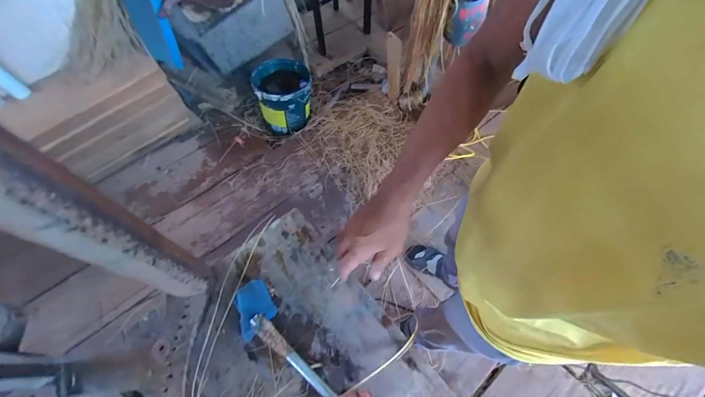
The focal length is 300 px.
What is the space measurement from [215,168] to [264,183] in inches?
11.11

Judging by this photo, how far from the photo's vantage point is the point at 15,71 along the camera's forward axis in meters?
1.559

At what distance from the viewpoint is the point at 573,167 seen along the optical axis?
22.9cm

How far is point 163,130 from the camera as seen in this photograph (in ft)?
5.024

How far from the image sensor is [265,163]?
153.4 cm

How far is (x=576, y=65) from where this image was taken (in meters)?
0.191

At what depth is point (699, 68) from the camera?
145mm

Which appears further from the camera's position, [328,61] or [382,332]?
[328,61]

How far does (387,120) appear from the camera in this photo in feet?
5.132

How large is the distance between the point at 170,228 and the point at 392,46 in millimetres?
1322

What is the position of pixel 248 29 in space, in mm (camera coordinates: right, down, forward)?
(-513, -829, 1480)

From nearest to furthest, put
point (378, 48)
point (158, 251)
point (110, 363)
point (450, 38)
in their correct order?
point (158, 251) < point (110, 363) < point (450, 38) < point (378, 48)

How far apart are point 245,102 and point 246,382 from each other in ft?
5.051

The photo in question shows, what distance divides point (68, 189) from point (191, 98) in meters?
1.583

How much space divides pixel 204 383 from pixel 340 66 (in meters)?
1.720

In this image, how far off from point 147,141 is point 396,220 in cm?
158.4

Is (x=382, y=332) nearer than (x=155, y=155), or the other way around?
(x=382, y=332)

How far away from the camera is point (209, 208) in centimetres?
139.5

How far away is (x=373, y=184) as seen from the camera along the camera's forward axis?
1.446 m

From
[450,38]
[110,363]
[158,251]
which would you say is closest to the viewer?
[158,251]

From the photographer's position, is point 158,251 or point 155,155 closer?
point 158,251

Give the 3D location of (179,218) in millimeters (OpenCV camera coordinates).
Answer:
(-804, 92, 1398)

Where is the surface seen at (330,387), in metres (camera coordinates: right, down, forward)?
(-0.036, 0.315, 0.501)
